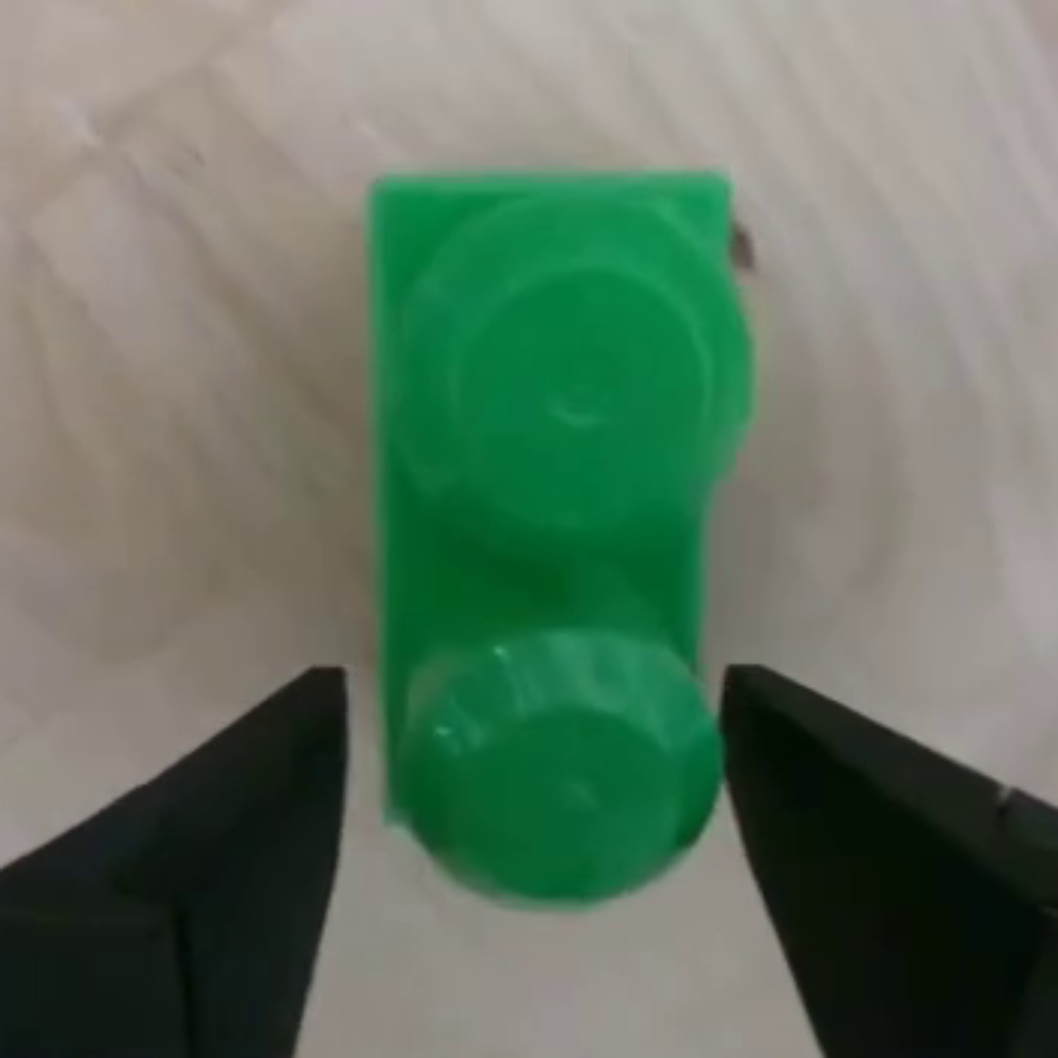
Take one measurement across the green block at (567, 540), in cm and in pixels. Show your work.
Physical size ≈ 6.1 cm
Opposite edges: (559, 177), (575, 902)
Size in the image = √((575 − 559)² + (902 − 177)²) = 725 px
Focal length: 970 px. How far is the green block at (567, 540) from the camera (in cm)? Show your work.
Depth = focal length × physical size ÷ size in the image = 970 × 6.1 ÷ 725 = 8.2 cm
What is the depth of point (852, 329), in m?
0.103
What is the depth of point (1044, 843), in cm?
6.5
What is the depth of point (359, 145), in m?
0.097
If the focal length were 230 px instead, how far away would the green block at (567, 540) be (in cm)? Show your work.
Depth = focal length × physical size ÷ size in the image = 230 × 6.1 ÷ 725 = 1.9 cm
